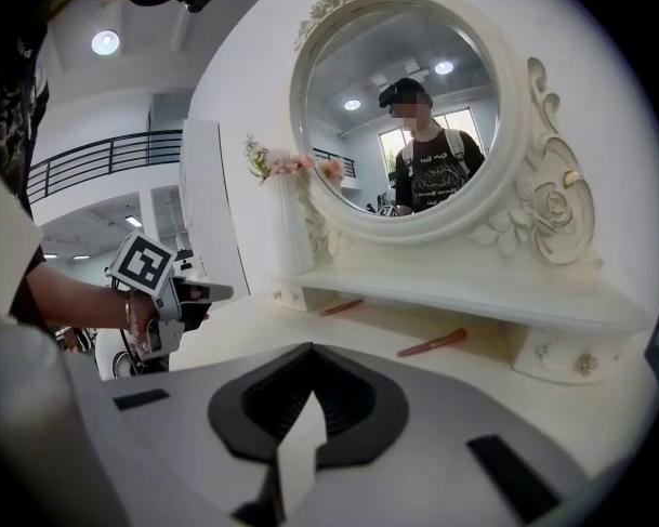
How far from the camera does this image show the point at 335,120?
3236 mm

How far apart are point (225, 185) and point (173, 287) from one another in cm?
104.2

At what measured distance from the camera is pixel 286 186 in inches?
13.50

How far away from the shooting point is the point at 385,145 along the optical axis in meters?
2.992

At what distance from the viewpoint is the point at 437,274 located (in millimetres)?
250

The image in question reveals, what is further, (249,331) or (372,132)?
(372,132)

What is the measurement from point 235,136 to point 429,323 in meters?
1.108

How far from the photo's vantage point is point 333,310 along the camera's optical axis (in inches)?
14.27

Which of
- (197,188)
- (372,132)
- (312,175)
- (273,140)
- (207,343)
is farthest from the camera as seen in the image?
(372,132)

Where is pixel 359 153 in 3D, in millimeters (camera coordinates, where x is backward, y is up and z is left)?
(-3448, 2618, -736)

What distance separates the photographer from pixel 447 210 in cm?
21.8

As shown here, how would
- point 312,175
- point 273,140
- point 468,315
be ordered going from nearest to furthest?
point 468,315, point 312,175, point 273,140

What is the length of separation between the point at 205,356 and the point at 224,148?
115.5 cm

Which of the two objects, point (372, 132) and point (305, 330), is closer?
point (305, 330)

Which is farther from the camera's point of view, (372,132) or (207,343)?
(372,132)

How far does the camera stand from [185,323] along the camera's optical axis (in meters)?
0.185

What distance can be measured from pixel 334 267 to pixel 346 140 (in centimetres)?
442.3

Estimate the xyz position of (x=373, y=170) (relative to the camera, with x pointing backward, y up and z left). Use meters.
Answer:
(-3.366, 2.099, -1.012)

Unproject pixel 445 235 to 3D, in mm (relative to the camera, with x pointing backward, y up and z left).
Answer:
(-231, 45, -185)

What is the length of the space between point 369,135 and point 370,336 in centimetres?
427.5

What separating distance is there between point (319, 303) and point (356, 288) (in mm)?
164

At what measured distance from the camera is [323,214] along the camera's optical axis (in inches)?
15.13

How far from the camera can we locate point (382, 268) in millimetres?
328
